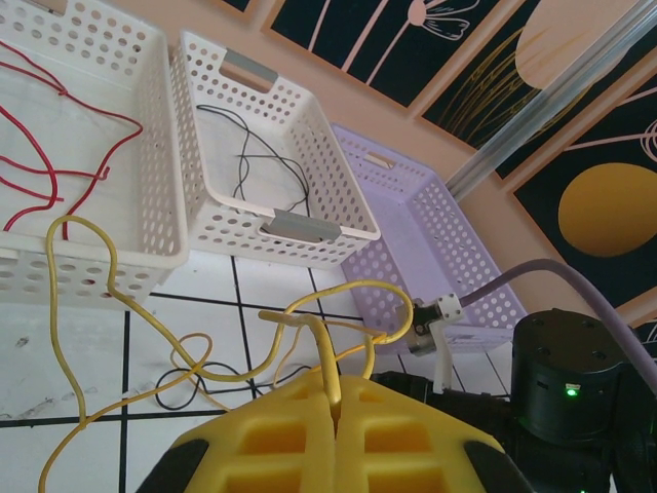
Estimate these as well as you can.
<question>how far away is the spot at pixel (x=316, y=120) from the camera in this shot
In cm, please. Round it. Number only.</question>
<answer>58</answer>
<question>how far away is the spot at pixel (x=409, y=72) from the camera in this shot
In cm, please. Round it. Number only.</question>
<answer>72</answer>
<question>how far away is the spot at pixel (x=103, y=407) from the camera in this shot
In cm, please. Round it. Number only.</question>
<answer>26</answer>
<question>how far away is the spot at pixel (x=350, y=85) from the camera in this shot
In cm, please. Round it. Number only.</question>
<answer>70</answer>
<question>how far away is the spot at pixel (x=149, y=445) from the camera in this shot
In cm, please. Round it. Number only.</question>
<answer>26</answer>
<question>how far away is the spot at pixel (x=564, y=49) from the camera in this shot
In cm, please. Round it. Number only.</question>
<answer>77</answer>
